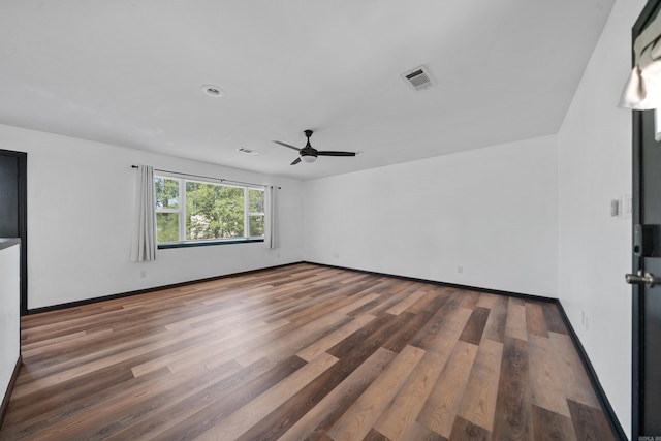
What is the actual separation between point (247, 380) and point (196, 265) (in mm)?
3586

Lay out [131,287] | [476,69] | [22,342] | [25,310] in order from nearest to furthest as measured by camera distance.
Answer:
1. [476,69]
2. [22,342]
3. [25,310]
4. [131,287]

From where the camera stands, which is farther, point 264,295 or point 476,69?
point 264,295

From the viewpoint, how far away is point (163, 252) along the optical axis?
168 inches

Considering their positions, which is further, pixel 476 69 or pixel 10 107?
pixel 10 107

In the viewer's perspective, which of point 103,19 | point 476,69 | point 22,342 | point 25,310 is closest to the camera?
point 103,19

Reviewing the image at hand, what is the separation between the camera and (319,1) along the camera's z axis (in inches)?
52.1

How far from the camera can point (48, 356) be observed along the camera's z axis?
2.09m

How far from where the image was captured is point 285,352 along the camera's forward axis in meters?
2.14

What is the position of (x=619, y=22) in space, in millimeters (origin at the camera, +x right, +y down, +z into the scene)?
(1626, -1117, 1321)

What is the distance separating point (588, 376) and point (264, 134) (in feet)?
13.2

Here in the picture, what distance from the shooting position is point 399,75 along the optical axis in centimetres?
199

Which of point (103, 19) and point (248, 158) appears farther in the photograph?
point (248, 158)

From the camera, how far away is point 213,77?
6.63 ft

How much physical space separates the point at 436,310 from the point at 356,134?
264cm

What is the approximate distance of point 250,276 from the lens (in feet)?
17.2

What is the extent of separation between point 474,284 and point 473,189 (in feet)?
5.34

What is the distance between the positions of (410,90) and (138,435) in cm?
317

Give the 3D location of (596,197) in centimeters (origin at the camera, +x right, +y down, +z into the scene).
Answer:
(195, -17, 172)

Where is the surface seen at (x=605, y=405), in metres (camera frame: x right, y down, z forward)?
(1.70, 1.14, 1.45)

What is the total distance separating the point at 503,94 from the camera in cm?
230

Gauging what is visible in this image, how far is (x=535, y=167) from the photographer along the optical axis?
11.4 ft

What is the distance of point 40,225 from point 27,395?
268 centimetres
